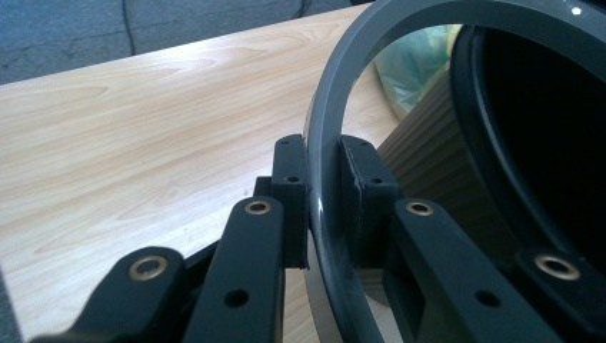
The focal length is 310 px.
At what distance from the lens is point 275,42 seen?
1.624 feet

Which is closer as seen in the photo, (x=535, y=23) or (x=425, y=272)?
(x=425, y=272)

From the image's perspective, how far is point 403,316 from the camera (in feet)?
0.23

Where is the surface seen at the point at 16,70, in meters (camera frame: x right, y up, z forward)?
(-0.919, 0.324, 0.989)

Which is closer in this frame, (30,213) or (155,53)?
(30,213)

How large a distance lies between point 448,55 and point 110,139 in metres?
0.44

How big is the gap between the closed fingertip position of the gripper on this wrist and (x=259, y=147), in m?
0.31

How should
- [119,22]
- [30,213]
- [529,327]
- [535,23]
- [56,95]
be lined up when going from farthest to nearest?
1. [119,22]
2. [56,95]
3. [30,213]
4. [535,23]
5. [529,327]

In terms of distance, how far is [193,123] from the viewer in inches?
15.87

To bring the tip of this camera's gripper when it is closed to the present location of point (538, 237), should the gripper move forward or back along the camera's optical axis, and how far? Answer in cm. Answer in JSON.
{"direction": "forward", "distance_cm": 2.3}

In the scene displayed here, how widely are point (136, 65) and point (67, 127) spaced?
0.12 metres

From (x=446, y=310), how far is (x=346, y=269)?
0.119ft

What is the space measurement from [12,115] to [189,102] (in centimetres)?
19.0

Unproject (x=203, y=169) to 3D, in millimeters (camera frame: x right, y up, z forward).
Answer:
(-122, 3, 383)

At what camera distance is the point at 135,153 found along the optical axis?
14.46 inches

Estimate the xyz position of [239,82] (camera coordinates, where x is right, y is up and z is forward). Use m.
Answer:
(-0.092, 0.129, 0.447)

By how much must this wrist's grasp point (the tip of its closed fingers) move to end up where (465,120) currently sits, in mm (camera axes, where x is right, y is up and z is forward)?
(78, 21, 50)

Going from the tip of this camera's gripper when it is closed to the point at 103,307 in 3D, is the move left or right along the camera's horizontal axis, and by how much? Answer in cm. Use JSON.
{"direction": "left", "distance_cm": 3.8}

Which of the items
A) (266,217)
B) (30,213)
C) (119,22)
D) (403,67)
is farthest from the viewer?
(119,22)

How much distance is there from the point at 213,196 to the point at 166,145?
8.8 cm

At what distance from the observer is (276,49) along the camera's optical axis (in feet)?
1.61

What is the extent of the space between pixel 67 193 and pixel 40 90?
13.8cm

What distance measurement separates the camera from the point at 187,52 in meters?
0.44

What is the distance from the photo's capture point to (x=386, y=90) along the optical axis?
0.50 m

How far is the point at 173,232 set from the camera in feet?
1.13

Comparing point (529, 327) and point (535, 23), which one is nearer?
point (529, 327)

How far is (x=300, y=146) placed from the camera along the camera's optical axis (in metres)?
0.10
